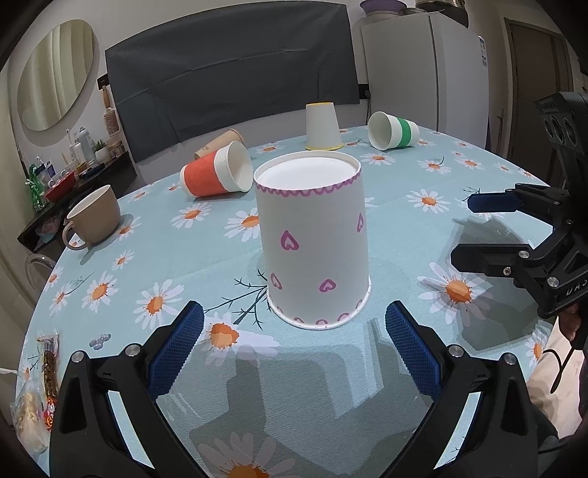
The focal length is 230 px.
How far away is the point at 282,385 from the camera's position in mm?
110

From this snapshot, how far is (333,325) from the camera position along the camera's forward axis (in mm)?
134

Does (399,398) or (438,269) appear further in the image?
(438,269)

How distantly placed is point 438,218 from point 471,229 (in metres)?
0.040

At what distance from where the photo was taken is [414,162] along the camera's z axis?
0.327 m

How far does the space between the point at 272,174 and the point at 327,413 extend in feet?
0.420

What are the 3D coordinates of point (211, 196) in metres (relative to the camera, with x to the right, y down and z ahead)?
(-0.121, -0.064, 0.316)

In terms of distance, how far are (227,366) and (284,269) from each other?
74 mm

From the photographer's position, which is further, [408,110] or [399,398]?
[408,110]

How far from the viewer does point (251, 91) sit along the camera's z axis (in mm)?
825

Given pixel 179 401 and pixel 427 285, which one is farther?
pixel 427 285

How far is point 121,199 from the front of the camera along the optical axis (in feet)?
1.370

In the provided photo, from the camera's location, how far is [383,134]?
0.381m

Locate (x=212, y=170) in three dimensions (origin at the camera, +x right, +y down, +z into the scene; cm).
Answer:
(-10.4, -8.8, 26.7)

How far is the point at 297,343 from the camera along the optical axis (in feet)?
0.427

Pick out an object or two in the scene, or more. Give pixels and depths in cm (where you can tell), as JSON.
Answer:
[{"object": "tan mug", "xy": [94, 217]}, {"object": "brown cup", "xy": [219, 142], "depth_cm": 37.9}, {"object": "daisy tablecloth", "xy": [331, 368], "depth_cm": 11.4}, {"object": "yellow-rimmed white cup", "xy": [322, 127], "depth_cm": 38.5}, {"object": "green-banded cup", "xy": [393, 131], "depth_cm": 34.0}, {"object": "orange cup", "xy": [217, 173], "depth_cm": 26.6}]

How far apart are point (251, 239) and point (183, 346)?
0.468 feet

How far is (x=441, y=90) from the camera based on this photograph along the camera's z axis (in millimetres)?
596
